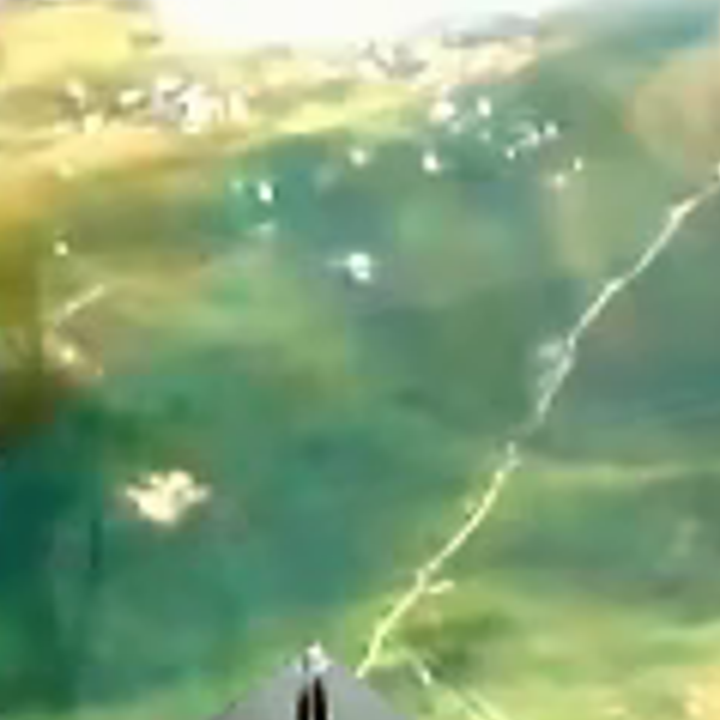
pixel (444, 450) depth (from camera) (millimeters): 376
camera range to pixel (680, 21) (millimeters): 383
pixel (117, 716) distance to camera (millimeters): 363
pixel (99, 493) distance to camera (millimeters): 358
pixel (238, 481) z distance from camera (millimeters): 365
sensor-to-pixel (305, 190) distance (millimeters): 364
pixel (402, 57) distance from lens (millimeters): 368
